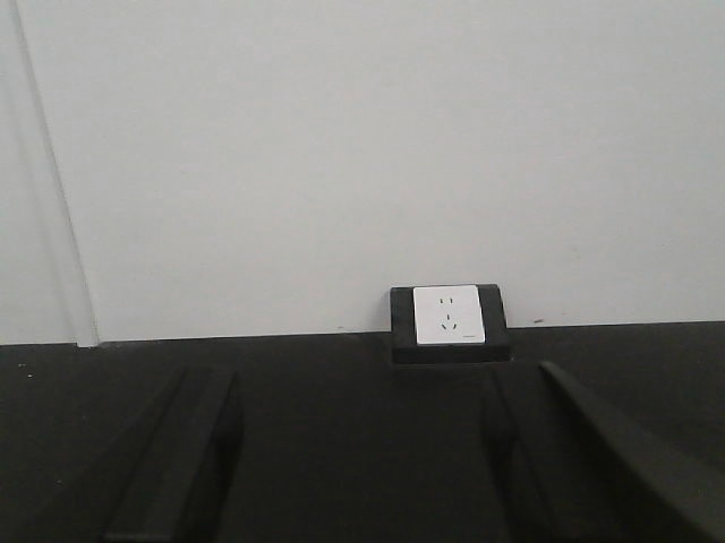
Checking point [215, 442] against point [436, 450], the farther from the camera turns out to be point [436, 450].
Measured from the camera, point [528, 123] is 688mm away.
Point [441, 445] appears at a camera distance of 564mm.
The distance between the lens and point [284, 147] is 707mm.
